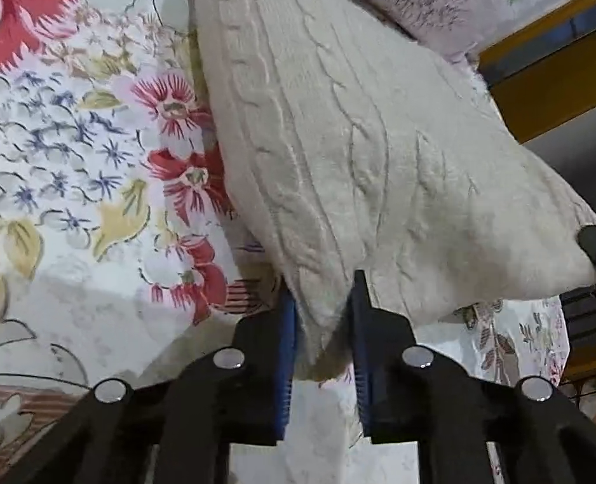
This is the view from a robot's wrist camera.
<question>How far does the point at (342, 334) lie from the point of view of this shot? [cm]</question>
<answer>11.6 centimetres</answer>
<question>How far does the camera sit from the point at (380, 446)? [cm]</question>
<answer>15.9 centimetres</answer>
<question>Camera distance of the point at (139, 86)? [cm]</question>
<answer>13.3 centimetres</answer>
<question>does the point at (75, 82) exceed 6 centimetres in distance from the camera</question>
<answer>yes</answer>
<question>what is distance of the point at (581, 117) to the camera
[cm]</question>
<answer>131.8 centimetres</answer>
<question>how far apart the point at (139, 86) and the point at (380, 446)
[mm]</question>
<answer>183 millimetres</answer>
